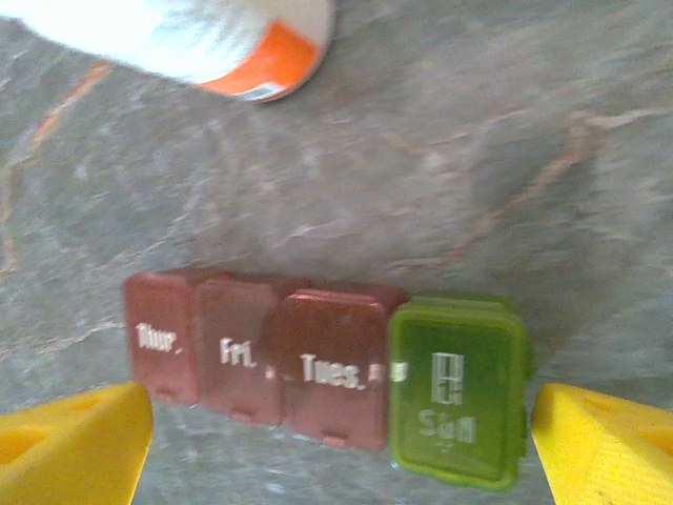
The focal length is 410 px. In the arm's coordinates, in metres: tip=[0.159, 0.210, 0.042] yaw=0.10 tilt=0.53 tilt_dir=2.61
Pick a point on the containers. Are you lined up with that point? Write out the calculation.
Containers: at (315, 368)
Spot straight below the gripper: (353, 391)
Offset right in the picture ~ -0.011 m
Offset up in the picture ~ 0.004 m
Picture right, in the arm's axes = (cos(yaw), sin(yaw)) = (cos(0.10), sin(0.10)) = (0.995, 0.100)
Picture up, in the arm's axes = (-sin(yaw), cos(yaw)) = (-0.100, 0.995)
Move = offset right * picture right + offset up * picture up = -0.011 * (0.995, 0.100) + 0.004 * (-0.100, 0.995) = (-0.011, 0.003) m
Goal = tip + move = (0.159, 0.210) + (-0.011, 0.003) = (0.148, 0.213) m
Distance to move = sqrt((-0.011)**2 + 0.003**2) = 0.011 m
Lined up (within 0.02 m)? 0.011 < 0.02, so yes
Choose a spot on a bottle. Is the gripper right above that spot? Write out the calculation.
Bottle: at (211, 42)
Spot straight below the gripper: (353, 391)
Offset right in the picture ~ -0.022 m
Offset up in the picture ~ 0.078 m
Picture right, in the arm's axes = (cos(yaw), sin(yaw)) = (cos(0.10), sin(0.10)) = (0.995, 0.100)
Picture up, in the arm's axes = (-sin(yaw), cos(yaw)) = (-0.100, 0.995)
Move = offset right * picture right + offset up * picture up = -0.022 * (0.995, 0.100) + 0.078 * (-0.100, 0.995) = (-0.030, 0.075) m
Goal = tip + move = (0.159, 0.210) + (-0.030, 0.075) = (0.129, 0.285) m
Distance to move = sqrt((-0.030)**2 + 0.075**2) = 0.081 m
Lined up (within 0.02 m)? 0.081 >= 0.02, so no
